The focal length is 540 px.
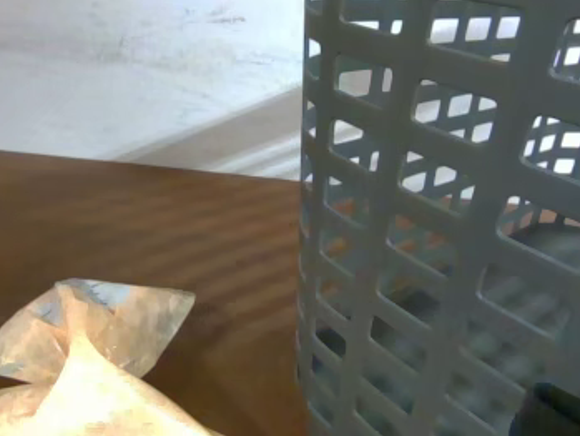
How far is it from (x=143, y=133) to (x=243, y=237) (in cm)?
19.7

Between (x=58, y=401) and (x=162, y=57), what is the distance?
1.426 ft

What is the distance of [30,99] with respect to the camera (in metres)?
0.585

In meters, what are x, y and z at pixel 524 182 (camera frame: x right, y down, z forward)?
(0.058, -0.009, 0.142)

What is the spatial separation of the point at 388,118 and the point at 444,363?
0.272 ft

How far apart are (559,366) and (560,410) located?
0.072m

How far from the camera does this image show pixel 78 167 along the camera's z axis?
1.962 feet

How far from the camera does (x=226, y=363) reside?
354 mm

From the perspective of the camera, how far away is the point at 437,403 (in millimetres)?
193

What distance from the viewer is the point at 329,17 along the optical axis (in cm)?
17.1

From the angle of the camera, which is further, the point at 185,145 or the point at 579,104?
the point at 185,145

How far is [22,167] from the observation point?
578mm

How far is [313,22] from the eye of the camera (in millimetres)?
177

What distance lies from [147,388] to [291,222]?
32.1 centimetres

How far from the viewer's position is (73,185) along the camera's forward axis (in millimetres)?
554

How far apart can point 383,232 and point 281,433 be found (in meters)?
0.177

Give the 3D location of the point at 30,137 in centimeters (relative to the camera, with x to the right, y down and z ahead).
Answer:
(-30.2, -9.4, 60.5)

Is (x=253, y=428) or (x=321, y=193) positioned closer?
(x=321, y=193)

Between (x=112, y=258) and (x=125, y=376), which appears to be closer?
(x=125, y=376)

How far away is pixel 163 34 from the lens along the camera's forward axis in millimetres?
560

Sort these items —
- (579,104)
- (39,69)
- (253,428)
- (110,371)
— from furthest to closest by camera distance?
1. (39,69)
2. (253,428)
3. (110,371)
4. (579,104)

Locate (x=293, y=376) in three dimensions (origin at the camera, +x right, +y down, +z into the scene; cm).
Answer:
(0.2, 10.4, 35.2)

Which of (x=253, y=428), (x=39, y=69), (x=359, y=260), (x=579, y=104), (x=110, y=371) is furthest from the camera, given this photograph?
(x=39, y=69)
